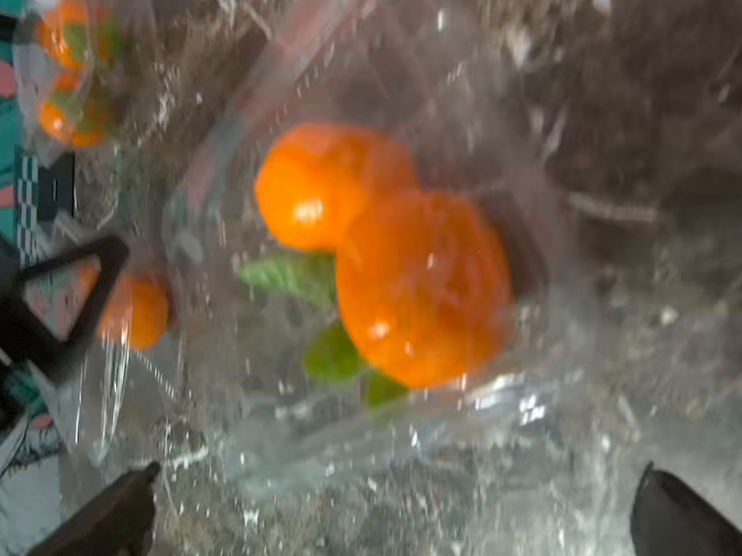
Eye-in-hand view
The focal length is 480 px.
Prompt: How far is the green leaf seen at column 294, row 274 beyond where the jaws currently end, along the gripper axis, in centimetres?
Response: 17.1 centimetres

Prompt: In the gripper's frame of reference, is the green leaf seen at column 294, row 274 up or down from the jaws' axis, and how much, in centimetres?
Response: 6.1 centimetres down

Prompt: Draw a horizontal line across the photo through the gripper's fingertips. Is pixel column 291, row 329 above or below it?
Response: above

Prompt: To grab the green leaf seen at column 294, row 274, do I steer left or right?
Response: left

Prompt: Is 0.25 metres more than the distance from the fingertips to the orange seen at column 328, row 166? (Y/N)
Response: Y

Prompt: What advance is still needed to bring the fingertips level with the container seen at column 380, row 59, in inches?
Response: 6.9 inches

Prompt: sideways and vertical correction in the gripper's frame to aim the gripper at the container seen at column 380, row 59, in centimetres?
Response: 0.7 centimetres left, then 4.9 centimetres up

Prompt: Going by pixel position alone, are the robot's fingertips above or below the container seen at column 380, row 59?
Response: below

